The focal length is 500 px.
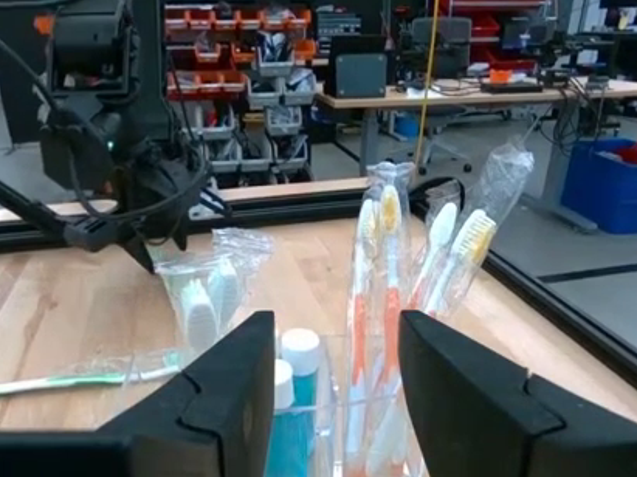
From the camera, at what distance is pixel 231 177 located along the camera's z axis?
240.1 cm

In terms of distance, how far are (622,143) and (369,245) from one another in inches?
126.85

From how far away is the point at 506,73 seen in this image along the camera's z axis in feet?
9.583

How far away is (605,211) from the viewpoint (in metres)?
2.863

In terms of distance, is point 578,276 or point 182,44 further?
point 578,276

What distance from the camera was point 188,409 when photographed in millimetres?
62

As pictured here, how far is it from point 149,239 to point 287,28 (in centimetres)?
192.1

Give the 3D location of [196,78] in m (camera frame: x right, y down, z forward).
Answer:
(-0.558, -0.728, 2.254)

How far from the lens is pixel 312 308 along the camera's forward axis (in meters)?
0.515

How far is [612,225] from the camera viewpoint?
2846mm

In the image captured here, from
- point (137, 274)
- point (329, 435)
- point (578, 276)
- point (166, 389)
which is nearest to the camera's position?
point (166, 389)

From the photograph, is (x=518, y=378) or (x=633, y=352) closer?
(x=518, y=378)

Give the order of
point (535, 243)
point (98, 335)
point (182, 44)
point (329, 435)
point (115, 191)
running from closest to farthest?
point (329, 435) → point (98, 335) → point (115, 191) → point (182, 44) → point (535, 243)

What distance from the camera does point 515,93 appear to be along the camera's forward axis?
258.0 cm

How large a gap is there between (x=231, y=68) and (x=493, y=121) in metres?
3.424

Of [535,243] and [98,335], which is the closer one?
[98,335]

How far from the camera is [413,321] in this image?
0.329ft

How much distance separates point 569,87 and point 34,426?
2.932 metres

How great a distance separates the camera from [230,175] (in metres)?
2.394

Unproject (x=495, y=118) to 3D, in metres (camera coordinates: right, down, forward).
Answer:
(1.719, -1.174, 5.016)

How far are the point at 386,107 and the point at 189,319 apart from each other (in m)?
2.239

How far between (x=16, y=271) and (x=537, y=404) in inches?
25.32

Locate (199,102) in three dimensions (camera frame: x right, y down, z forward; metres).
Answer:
(-0.553, -0.625, 2.292)
